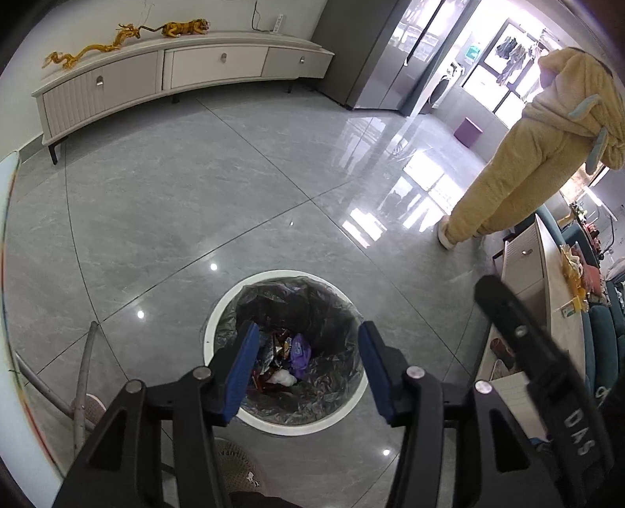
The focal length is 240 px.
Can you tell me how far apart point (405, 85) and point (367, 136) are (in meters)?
0.933

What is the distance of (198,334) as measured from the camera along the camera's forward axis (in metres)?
0.510

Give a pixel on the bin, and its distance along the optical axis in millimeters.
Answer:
[230, 305], 314 millimeters

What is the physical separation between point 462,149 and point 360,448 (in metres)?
3.200

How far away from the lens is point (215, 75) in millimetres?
938

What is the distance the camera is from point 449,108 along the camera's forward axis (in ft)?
8.749

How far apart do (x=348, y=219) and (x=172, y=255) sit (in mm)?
615

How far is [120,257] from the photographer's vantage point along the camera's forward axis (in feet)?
1.709

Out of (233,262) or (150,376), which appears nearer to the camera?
(150,376)

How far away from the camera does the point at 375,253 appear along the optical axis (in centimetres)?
84.9

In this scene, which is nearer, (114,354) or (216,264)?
(114,354)

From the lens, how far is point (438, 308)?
0.820 m

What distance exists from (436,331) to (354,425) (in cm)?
45.4

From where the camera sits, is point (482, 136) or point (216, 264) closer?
point (216, 264)

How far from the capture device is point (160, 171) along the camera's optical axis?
28.32 inches

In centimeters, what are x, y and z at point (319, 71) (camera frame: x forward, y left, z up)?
(137.0, -5.4, 131.3)

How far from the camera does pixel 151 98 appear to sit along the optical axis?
2.566 feet

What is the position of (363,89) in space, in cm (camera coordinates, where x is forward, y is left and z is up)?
(139.5, -35.8, 115.9)
